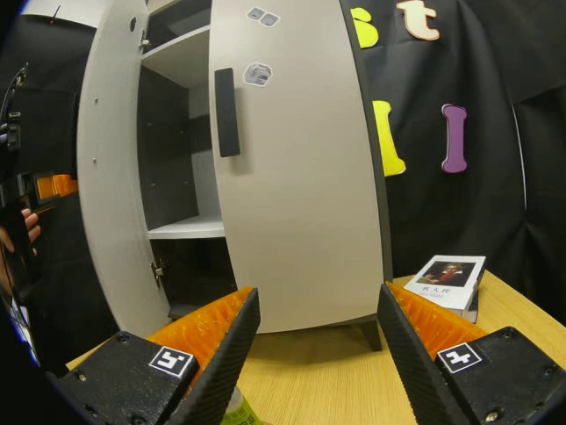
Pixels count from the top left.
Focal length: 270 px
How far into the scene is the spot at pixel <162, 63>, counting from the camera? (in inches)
about 19.2 inches

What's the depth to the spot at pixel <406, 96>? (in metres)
about 0.706 metres

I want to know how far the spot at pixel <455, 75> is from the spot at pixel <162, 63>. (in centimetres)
about 93.8 centimetres

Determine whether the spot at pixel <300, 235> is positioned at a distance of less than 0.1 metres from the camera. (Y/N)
N

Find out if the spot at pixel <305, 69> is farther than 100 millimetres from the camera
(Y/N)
Y

